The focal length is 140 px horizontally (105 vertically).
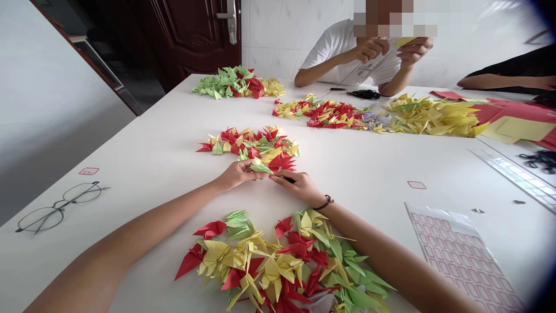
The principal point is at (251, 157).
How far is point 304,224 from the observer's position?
24.9 cm

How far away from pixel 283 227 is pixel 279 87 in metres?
0.769

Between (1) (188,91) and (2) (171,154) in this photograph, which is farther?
(1) (188,91)

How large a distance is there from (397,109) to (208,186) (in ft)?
2.921

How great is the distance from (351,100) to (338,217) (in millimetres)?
757

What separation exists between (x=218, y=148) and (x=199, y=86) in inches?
20.78

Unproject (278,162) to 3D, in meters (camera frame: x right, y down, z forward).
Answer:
(0.068, 0.016, 0.347)

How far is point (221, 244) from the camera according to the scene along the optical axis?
23.1cm

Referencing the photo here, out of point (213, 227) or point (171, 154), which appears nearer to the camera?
point (213, 227)

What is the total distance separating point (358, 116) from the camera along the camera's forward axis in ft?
1.768

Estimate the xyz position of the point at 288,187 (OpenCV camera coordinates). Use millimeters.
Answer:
(73, 80, 274)

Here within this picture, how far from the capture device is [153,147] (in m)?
0.401

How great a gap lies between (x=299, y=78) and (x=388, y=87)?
0.419m

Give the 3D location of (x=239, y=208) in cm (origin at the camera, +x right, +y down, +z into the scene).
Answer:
(-2.6, 14.2, 28.5)

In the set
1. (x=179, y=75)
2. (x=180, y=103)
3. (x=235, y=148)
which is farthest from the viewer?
(x=179, y=75)

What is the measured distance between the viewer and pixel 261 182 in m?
0.332

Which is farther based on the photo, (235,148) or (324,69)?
(324,69)

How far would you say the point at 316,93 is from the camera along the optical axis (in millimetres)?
728

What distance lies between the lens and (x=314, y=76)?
657mm

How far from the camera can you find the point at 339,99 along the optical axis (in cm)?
67.4

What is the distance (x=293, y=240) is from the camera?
241mm

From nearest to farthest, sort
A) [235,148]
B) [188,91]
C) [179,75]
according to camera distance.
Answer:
[235,148]
[188,91]
[179,75]

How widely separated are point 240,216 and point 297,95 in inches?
32.58
